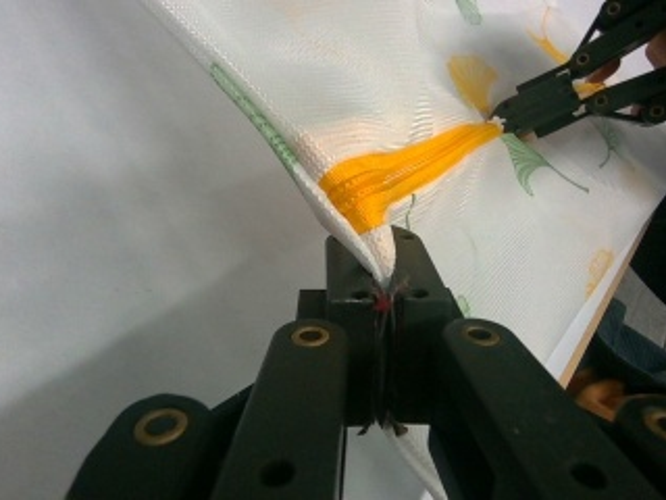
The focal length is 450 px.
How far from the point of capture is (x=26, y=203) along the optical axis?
10.8 centimetres

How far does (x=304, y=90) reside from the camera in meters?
0.168

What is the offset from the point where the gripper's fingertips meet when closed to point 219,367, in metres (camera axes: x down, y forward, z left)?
(0.023, 0.004, 0.038)

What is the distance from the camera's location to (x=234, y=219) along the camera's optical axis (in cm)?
13.5

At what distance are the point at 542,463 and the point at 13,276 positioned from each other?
4.34 inches

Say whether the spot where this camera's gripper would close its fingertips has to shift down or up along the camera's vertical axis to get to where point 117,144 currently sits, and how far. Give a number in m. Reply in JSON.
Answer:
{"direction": "up", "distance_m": 0.037}

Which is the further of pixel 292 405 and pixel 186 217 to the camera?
pixel 186 217

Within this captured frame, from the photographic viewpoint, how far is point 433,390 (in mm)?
78

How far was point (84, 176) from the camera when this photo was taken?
118 mm

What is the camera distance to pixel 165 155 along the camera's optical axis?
0.132 m

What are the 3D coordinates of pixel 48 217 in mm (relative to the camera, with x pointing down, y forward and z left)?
(-8, 110, 70)

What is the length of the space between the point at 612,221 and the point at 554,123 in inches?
2.72

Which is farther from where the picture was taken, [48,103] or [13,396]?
[48,103]

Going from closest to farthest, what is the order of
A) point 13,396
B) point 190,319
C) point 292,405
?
point 292,405 < point 13,396 < point 190,319

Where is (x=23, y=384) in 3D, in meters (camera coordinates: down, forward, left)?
(0.029, 0.094, 0.066)

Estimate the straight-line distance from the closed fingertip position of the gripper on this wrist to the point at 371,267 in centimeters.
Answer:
1.8

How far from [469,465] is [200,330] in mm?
77

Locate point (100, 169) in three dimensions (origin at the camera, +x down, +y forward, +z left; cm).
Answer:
(-2.2, 12.1, 6.3)

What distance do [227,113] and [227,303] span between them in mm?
64

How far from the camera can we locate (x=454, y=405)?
6.9cm

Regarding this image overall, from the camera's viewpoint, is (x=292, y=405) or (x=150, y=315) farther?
(x=150, y=315)

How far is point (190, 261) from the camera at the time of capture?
0.124m

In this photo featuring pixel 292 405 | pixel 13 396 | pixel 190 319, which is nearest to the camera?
pixel 292 405

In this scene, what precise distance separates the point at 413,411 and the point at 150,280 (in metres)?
0.074

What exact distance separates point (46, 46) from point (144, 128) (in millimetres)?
34

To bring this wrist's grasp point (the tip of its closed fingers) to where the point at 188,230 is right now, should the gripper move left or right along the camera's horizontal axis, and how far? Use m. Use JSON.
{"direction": "left", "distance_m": 0.049}

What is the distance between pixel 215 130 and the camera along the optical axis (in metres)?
0.143
